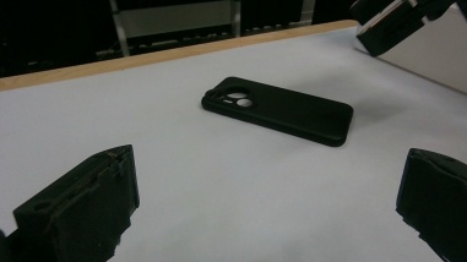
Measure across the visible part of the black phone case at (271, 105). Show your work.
Physical size ≈ 15.7 cm
Opposite edges: (214, 89), (348, 127)
Apparent size = √((348 − 214)² + (127 − 89)²) = 139 px
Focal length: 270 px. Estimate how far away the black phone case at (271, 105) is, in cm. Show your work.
Distance from the camera = focal length × physical size ÷ apparent size = 270 × 15.7 ÷ 139 = 30.5 cm
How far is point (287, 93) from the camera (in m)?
0.32
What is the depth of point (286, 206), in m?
0.21
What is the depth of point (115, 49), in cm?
165.4
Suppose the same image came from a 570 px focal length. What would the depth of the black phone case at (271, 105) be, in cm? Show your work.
Distance from the camera = focal length × physical size ÷ apparent size = 570 × 15.7 ÷ 139 = 64.4 cm
